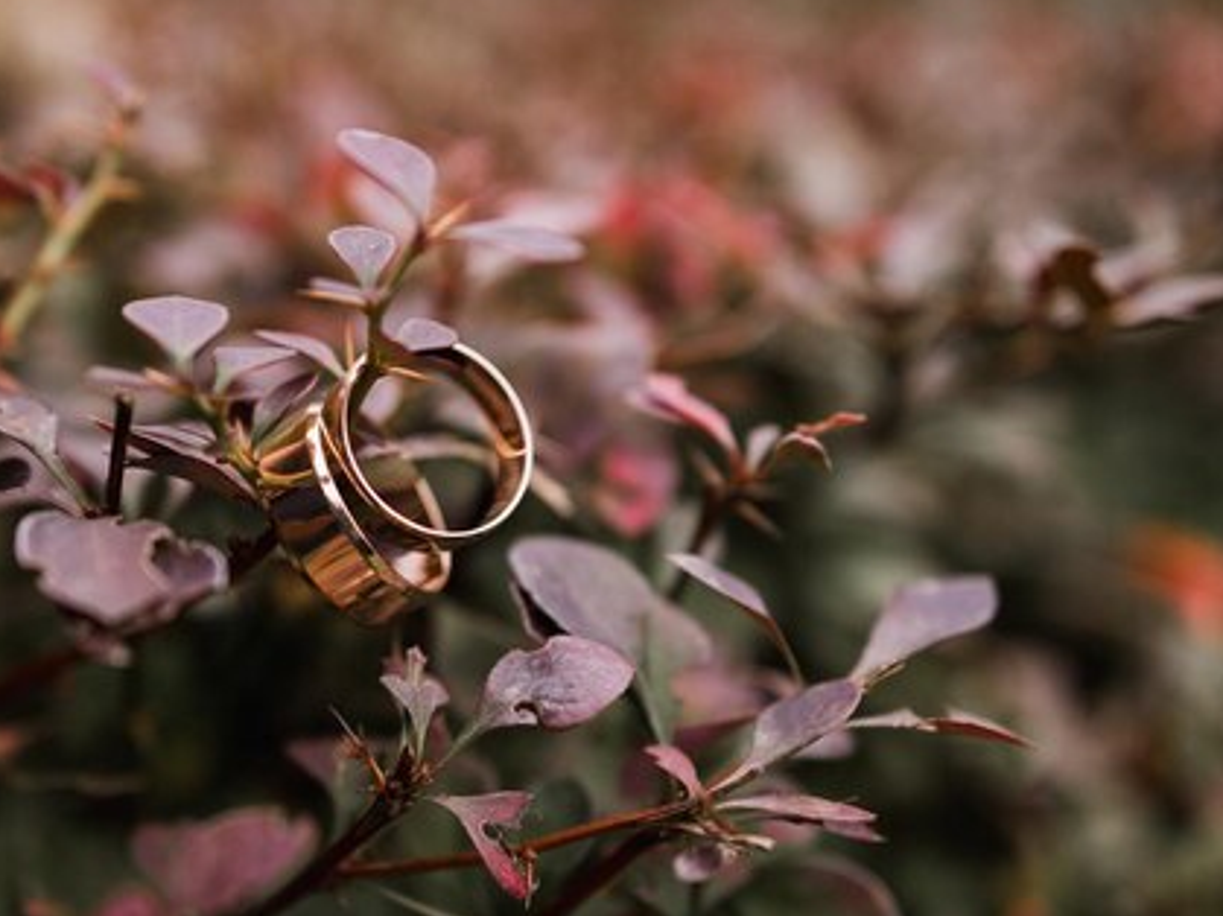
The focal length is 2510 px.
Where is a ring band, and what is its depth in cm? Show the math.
Pixel: (340, 529)
Edge pixels: (272, 439), (413, 602)
Size in the image = √((413 - 272)² + (602 - 439)²) = 216 px
Physical size ≈ 2.2 cm
Depth = focal length × physical size / size in the image = 2510 × 2.2 / 216 = 25.6 cm
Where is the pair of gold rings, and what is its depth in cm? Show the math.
Pixel: (383, 488)
Edge pixels: (299, 567), (500, 374)
Size in the image = √((500 - 299)² + (567 - 374)²) = 279 px
Physical size ≈ 2.8 cm
Depth = focal length × physical size / size in the image = 2510 × 2.8 / 279 = 25.2 cm
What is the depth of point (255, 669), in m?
0.338
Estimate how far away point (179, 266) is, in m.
0.374
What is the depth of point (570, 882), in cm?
27.2
